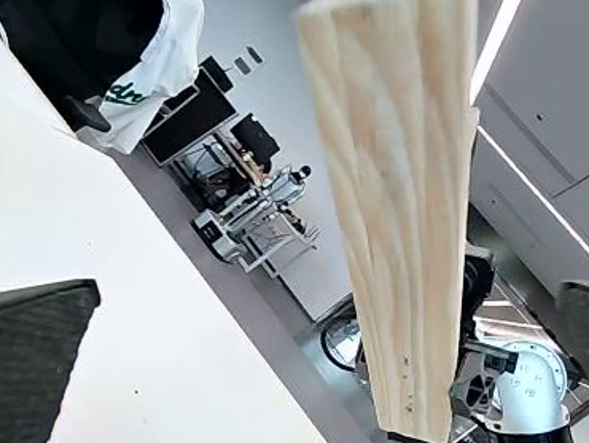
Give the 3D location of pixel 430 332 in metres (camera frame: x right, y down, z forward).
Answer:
(0.050, 0.041, 0.172)

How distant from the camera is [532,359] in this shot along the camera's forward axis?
1.050ft

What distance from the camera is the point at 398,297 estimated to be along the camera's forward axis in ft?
0.545

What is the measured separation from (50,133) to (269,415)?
46.9 cm

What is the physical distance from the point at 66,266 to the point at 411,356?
36.3 cm

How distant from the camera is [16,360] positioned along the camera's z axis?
70 mm

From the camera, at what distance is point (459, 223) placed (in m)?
0.141

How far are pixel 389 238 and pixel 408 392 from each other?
92mm

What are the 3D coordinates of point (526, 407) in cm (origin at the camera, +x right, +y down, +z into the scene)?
(16.2, 13.0, 32.0)

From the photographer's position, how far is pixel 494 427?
13.05 inches

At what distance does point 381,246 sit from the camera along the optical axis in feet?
0.498

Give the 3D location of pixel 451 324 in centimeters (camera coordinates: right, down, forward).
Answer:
(5.6, 3.7, 16.8)

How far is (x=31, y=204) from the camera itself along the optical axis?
18.98 inches

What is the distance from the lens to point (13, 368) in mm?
69

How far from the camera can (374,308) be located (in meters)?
0.175
